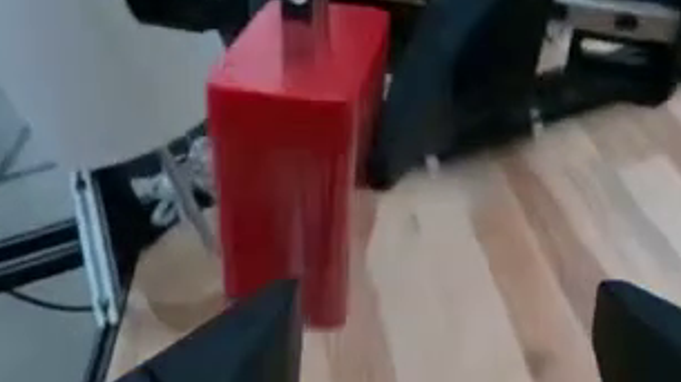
How far from the camera would you say point x=579, y=249 is? In mm, please. A rough figure will do. 552
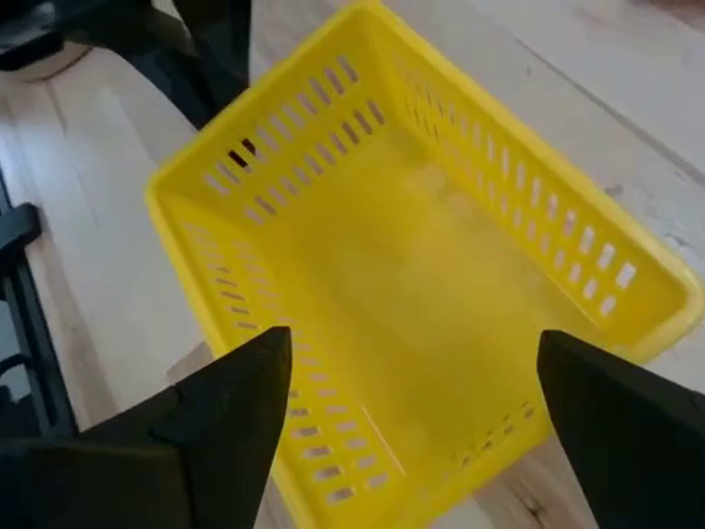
How far from the camera would you say point x=272, y=83 is? In mm, please. A rough figure will do. 182
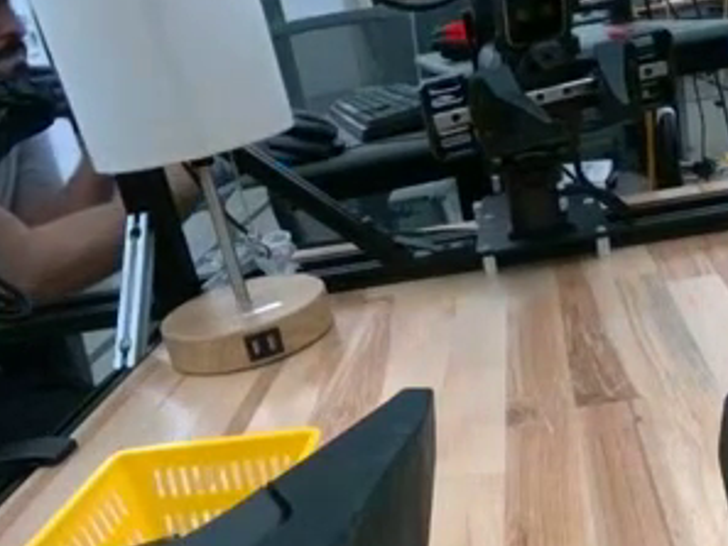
How far from the camera would you say point x=273, y=226 is? In mm, please. A rough figure will do. 902
